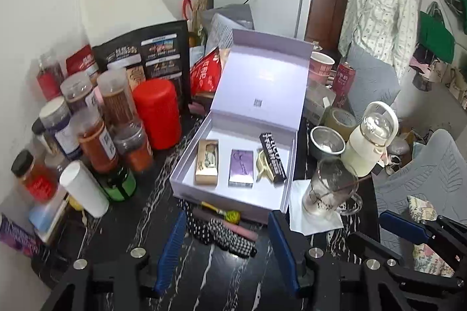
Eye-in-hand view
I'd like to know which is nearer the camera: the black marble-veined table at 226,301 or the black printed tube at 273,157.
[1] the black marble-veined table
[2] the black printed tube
[1] the black marble-veined table
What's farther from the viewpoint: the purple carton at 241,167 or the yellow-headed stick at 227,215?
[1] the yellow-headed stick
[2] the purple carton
[2] the purple carton
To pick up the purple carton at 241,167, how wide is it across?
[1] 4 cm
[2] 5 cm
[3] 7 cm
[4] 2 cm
[2] 5 cm
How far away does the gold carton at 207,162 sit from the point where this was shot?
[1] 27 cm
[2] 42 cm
[2] 42 cm
